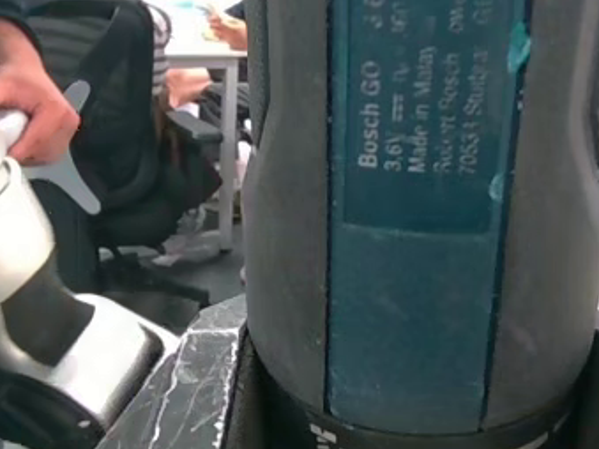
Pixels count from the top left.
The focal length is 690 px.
What's the camera's distance to the spot at pixel x=483, y=322? (Unit: m) Answer in a sentence.
The image puts the spot at pixel x=483, y=322 at a depth of 0.063 meters.

Report the depth value at the spot at pixel x=370, y=184. (Unit: m) Answer in a sentence.
Measured from the camera, the spot at pixel x=370, y=184 is 0.061 meters away.

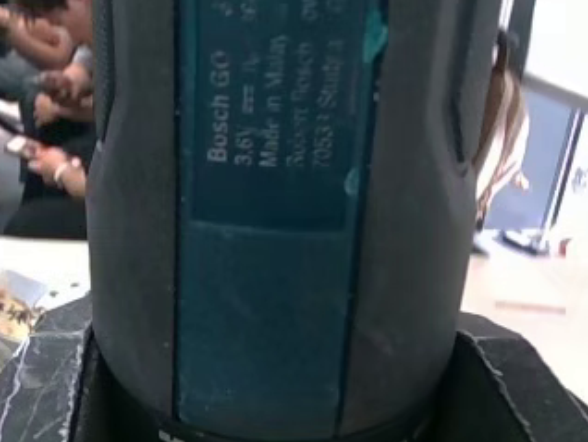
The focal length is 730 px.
What's the camera's distance to the spot at pixel x=122, y=254? (Unit: m) Answer in a sentence.
The image puts the spot at pixel x=122, y=254 at a depth of 0.065 meters.

Report the depth value at the spot at pixel x=416, y=254. (Unit: m) Answer in a sentence.
Measured from the camera, the spot at pixel x=416, y=254 is 0.065 meters away.

